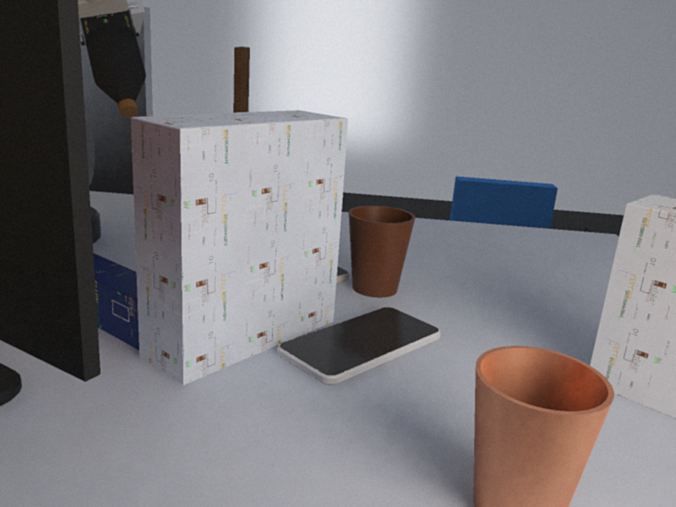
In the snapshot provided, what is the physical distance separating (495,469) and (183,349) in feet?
0.793

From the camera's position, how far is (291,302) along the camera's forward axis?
1.784 feet

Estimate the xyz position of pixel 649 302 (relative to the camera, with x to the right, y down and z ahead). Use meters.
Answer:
(0.238, 0.038, 0.474)

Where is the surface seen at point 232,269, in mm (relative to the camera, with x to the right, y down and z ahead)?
(-82, 12, 480)

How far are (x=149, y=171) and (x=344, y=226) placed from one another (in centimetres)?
49.5

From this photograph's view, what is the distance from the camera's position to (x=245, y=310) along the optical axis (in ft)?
1.649

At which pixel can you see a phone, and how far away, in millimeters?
(357, 344), 541 millimeters

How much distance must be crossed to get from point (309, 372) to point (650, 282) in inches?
10.70

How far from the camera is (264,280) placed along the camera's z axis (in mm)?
510

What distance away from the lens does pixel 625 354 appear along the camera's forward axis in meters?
0.494

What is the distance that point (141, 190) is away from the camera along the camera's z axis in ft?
1.499

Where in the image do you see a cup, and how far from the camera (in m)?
(531,437), 0.317 m

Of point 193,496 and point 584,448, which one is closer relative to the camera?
point 584,448

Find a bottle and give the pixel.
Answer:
[115,58]

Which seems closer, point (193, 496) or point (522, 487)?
point (522, 487)

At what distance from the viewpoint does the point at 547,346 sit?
581 mm

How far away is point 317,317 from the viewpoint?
1.894 feet

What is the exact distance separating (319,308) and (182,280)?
165mm

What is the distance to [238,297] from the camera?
1.617 feet

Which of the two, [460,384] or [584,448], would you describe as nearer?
[584,448]
